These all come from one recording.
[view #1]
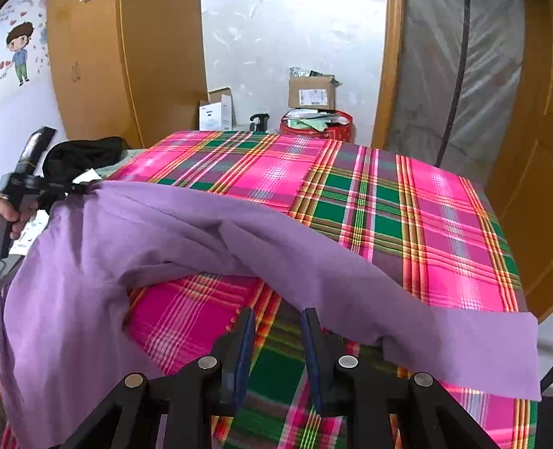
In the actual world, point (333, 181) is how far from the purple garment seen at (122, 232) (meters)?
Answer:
0.299 metres.
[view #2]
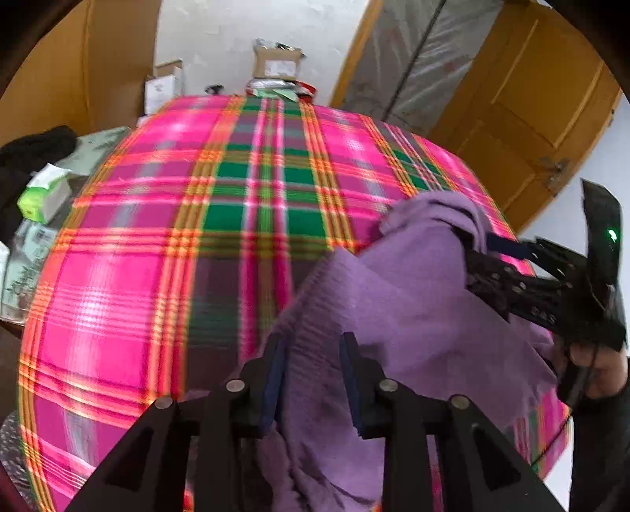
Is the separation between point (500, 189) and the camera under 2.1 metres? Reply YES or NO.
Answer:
YES.
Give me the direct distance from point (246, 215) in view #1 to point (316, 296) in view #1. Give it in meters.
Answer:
0.110 metres.
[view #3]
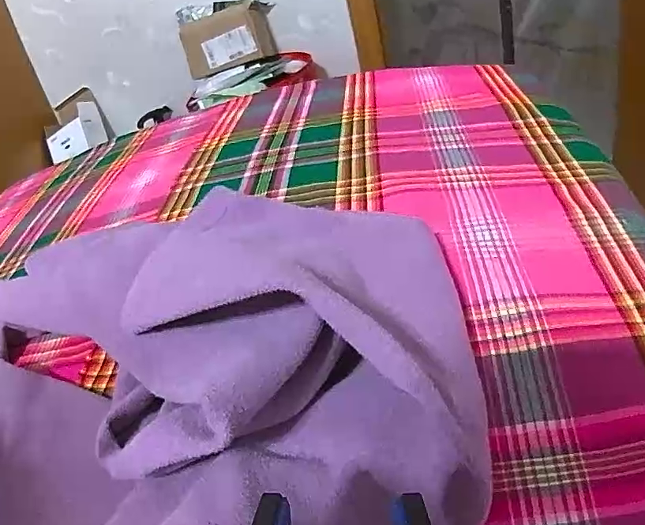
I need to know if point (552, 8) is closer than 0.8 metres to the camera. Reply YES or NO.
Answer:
NO.
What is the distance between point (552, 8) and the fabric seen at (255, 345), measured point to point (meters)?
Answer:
1.603 metres.
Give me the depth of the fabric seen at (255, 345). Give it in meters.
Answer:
0.180 metres.
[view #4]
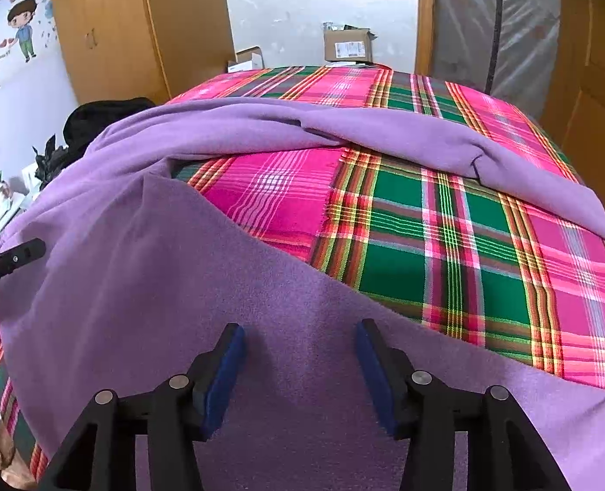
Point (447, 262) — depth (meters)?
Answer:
0.150 metres.
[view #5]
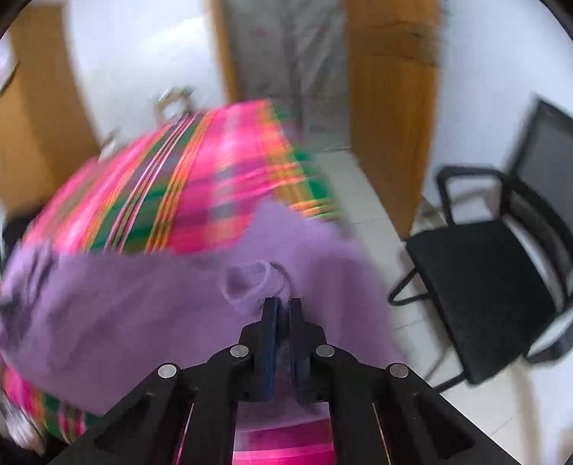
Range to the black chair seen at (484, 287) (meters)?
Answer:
0.415 metres.
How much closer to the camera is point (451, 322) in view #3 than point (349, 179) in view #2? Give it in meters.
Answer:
0.081 metres.
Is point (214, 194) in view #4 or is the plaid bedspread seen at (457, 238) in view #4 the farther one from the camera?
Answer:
Point (214, 194) in view #4.
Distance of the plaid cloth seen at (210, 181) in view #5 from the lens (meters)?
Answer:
0.288 metres.
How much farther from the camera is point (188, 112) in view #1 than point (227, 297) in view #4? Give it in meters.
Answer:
1.068 metres.
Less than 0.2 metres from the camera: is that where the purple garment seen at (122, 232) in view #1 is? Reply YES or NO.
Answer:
NO.
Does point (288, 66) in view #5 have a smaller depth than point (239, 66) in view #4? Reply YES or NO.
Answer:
NO.
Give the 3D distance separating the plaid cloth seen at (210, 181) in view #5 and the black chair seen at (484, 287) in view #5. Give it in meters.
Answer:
0.635 metres.
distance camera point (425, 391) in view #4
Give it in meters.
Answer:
0.067 metres.
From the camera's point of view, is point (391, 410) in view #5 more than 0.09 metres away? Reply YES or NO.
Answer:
NO.
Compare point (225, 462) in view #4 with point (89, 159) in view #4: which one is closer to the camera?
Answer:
Point (225, 462) in view #4.
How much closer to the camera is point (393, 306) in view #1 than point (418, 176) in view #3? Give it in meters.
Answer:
0.168 metres.
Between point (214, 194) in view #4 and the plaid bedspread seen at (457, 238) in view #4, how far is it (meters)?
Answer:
0.186 metres.
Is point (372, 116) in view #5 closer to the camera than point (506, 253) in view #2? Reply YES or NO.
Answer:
NO.
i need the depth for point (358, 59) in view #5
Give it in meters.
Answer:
1.084 metres.
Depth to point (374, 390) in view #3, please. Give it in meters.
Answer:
0.174 metres.
